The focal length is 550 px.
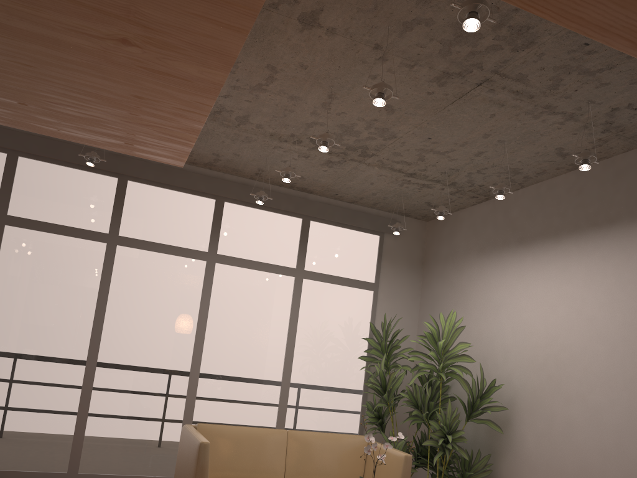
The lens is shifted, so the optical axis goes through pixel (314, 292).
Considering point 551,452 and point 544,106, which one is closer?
point 544,106

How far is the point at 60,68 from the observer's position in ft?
8.12

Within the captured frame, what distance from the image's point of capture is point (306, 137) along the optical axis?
4.83 metres

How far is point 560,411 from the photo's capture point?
4557mm

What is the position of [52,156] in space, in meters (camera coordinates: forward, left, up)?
(5.40, 2.58, 1.34)

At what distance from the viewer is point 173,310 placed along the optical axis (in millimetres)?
5754

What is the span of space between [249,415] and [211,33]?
4550 mm

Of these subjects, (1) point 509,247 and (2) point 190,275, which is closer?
(1) point 509,247

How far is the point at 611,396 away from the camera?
414cm

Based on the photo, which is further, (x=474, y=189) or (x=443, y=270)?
(x=443, y=270)

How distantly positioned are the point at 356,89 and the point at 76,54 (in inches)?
82.0

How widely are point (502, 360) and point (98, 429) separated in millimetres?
4004

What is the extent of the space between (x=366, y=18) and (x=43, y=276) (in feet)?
12.9

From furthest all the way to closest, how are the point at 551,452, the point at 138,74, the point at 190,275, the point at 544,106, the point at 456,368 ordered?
the point at 190,275 > the point at 456,368 > the point at 551,452 > the point at 544,106 > the point at 138,74

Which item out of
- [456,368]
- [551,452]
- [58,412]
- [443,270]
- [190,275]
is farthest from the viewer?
[443,270]

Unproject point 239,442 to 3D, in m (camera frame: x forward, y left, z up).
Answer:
(4.65, 0.63, -1.27)

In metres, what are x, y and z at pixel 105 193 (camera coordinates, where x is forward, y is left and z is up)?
(5.60, 2.13, 1.01)

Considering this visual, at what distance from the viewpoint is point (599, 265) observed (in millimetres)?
4425

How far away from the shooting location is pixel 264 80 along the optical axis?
3933 mm

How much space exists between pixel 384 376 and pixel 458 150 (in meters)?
2.32

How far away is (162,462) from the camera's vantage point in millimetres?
5600

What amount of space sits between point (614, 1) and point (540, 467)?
3.83m

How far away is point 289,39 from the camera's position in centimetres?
339
